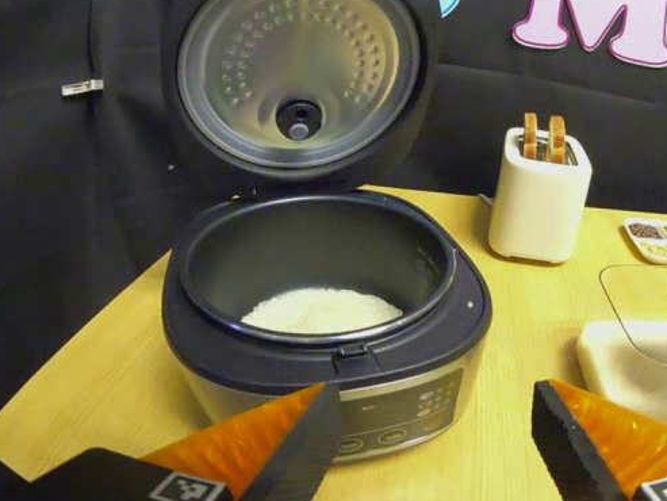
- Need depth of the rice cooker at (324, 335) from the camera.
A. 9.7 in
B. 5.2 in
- A. 9.7 in
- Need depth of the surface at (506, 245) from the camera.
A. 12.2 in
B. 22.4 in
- B. 22.4 in
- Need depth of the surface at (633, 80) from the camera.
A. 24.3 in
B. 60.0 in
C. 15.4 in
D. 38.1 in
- A. 24.3 in
